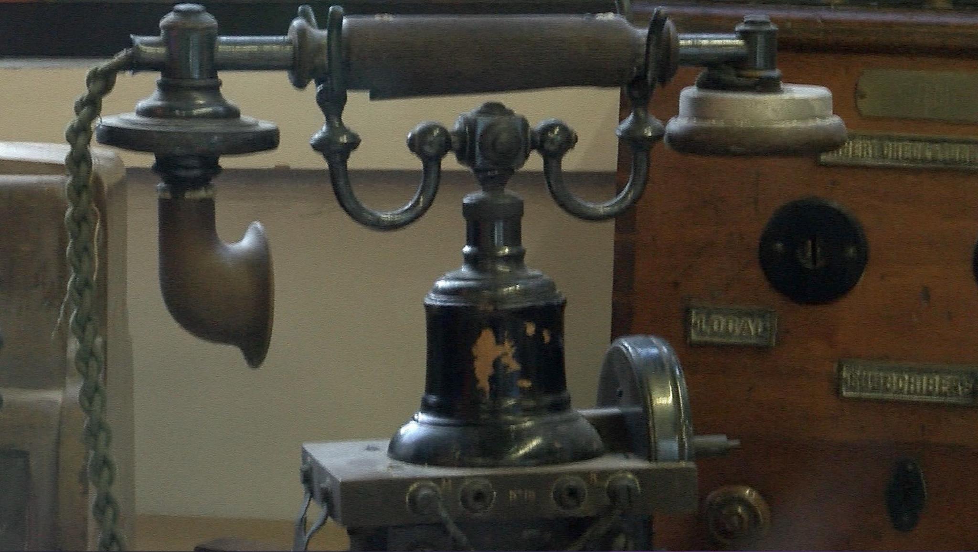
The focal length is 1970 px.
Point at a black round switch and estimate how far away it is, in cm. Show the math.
Pixel: (813, 250)
Edges: (761, 239), (866, 262)
Size in the image = sqrt((866 - 761)**2 + (262 - 239)**2) = 107 px
Actual size ~ 4.3 cm
Depth = focal length * actual size / size in the image = 1970 * 4.3 / 107 = 79.2 cm
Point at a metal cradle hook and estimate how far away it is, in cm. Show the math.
Pixel: (626, 131)
Edges: (567, 211), (665, 17)
Size in the image = sqrt((665 - 567)**2 + (211 - 17)**2) = 217 px
Actual size ~ 7.0 cm
Depth = focal length * actual size / size in the image = 1970 * 7.0 / 217 = 63.5 cm
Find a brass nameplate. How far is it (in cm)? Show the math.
Pixel: (730, 326)
Edges: (685, 324), (777, 328)
Size in the image = sqrt((777 - 685)**2 + (328 - 324)**2) = 92 px
Actual size ~ 3.7 cm
Depth = focal length * actual size / size in the image = 1970 * 3.7 / 92 = 79.2 cm
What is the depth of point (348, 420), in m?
1.06
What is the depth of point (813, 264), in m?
0.80
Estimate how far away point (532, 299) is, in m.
0.62
